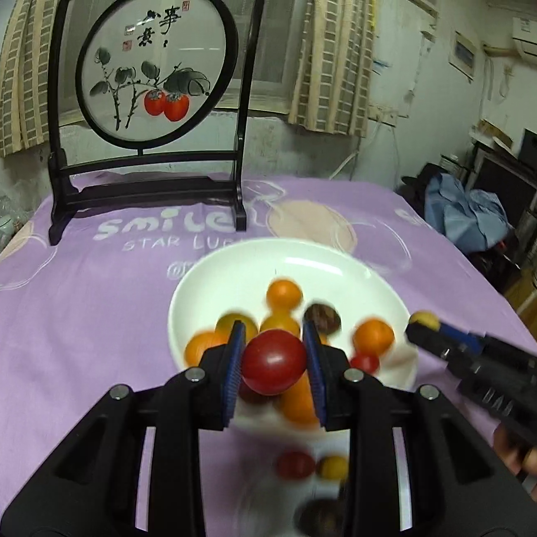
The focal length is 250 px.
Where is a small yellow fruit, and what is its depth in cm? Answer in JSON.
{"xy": [332, 468], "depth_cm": 13.7}
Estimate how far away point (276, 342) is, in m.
0.101
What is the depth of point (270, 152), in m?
1.023
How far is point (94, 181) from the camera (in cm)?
43.8
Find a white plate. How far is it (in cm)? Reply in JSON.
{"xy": [232, 273], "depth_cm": 30.0}
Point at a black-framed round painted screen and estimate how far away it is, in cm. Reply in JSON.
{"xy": [153, 74], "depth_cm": 27.1}
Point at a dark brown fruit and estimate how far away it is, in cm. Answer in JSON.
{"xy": [323, 317], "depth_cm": 24.6}
